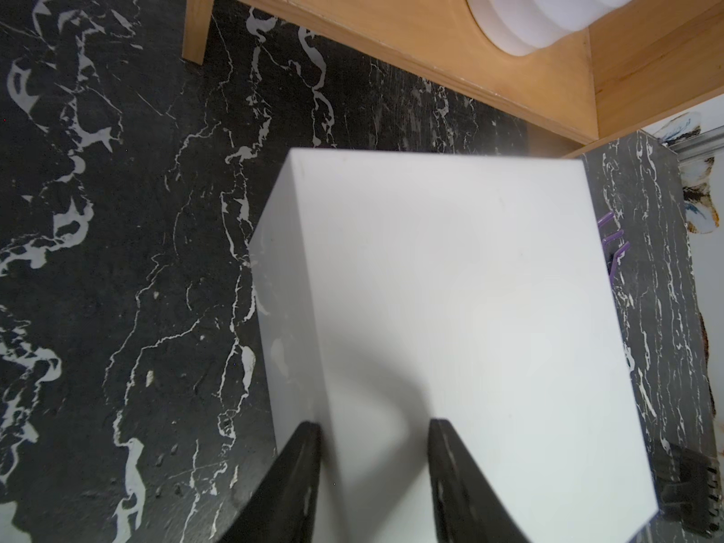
<question>Depth to the tabletop at (92,236), please.</question>
<answer>0.177 metres</answer>
<question>Need the closer of the drawer at (446,306) and the wooden shelf at (422,57) to the camera.</question>
<answer>the drawer</answer>
<question>Give the depth of the spot at pixel (470,311) relative to the camera.</question>
<answer>0.112 metres</answer>
<question>Say the depth of the spot at pixel (549,64).</question>
<answer>0.236 metres</answer>
<question>By what amount is the spot at pixel (707,502) deeper than the spot at pixel (573,491)?</question>
<answer>0.257 metres</answer>
<question>how far apart the drawer at (446,306) and the tabletop at (92,236)</question>
<answer>0.195 metres</answer>
<question>Not the pixel distance, the real one: how far is the spot at pixel (707,502) from the wooden shelf at (422,57)?</question>
<answer>0.610 metres</answer>
<question>Does the gap between the lens and the spot at pixel (339,177) exceed 0.05 metres?</question>
<answer>yes</answer>
